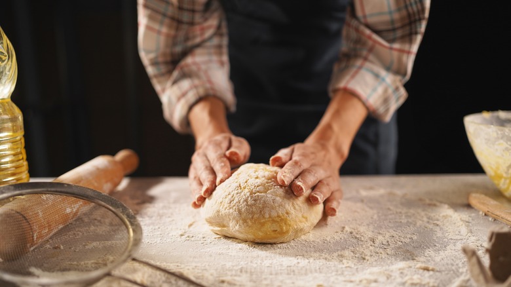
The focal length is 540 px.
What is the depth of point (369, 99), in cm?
93.9
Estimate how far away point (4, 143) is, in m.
0.707
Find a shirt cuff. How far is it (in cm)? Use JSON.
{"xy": [190, 97], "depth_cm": 100.9}
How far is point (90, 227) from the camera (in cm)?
70.7
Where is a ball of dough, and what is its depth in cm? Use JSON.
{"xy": [259, 208], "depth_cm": 70.8}
